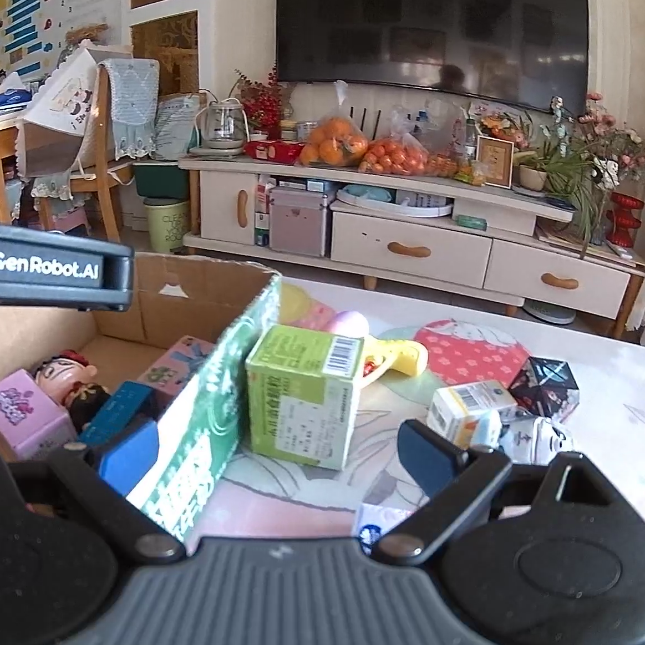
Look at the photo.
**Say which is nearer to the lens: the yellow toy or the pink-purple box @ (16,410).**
the pink-purple box

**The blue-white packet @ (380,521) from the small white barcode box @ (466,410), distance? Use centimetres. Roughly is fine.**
roughly 11 centimetres

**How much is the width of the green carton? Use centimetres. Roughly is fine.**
roughly 7 centimetres

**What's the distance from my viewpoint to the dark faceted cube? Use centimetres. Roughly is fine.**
roughly 26 centimetres

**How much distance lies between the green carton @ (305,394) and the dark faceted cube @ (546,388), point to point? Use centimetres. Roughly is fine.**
roughly 19 centimetres

